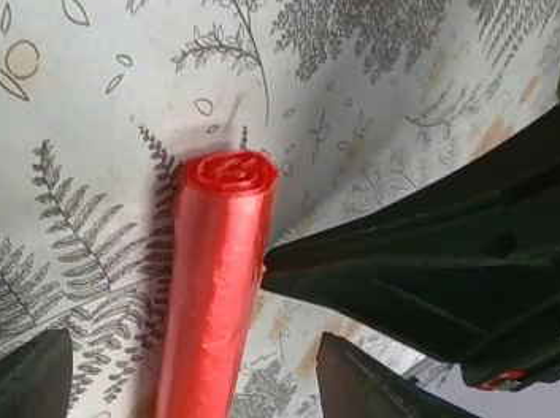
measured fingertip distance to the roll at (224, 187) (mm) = 42
